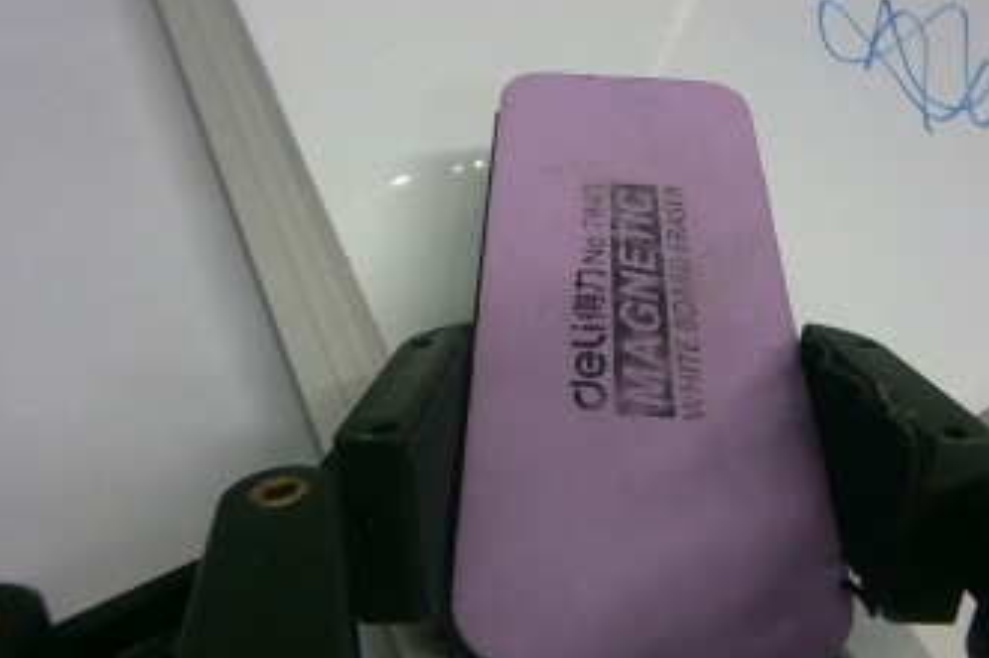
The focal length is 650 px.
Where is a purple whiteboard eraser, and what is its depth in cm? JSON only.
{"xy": [650, 567], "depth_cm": 7.6}
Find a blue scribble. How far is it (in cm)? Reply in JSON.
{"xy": [901, 28], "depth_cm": 24.6}
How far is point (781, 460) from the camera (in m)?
0.08
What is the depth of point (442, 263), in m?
0.14
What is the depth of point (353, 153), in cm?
14.8
